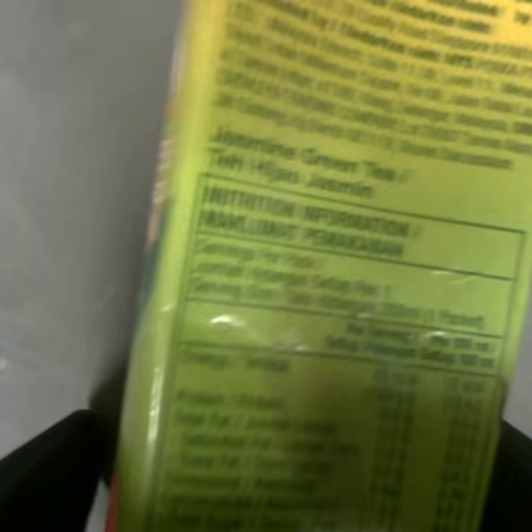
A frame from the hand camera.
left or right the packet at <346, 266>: Right
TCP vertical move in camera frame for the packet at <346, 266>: Up
